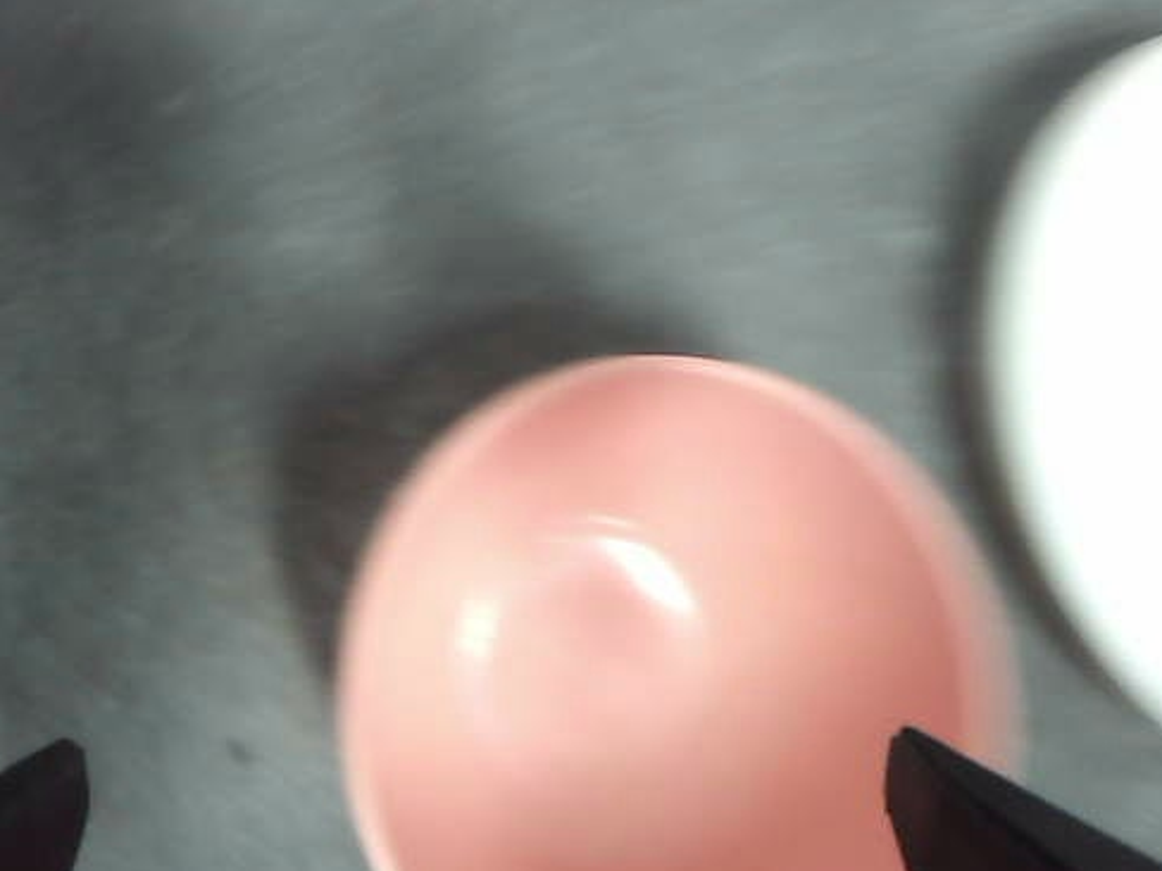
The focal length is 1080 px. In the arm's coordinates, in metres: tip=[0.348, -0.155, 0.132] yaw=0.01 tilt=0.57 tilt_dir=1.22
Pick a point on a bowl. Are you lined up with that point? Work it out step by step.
Bowl: pixel (653, 700)
Spot straight below the gripper: (408, 741)
Error right in the picture ≈ 0.060 m
Error up in the picture ≈ 0.006 m
Picture right, in the arm's axes = (cos(yaw), sin(yaw)) = (cos(0.01), sin(0.01)) = (1.000, 0.010)
Picture up, in the arm's axes = (-sin(yaw), cos(yaw)) = (-0.010, 1.000)
Move = error right × picture right + error up × picture up = 0.060 × (1.000, 0.010) + 0.006 × (-0.010, 1.000) = (0.060, 0.007) m
New position = tip + move = (0.348, -0.155) + (0.060, 0.007) = (0.408, -0.148) m
Distance to move = √(0.060² + 0.007²) = 0.060 m
Lined up (within 0.02 m)? 0.060 ≥ 0.02, so no
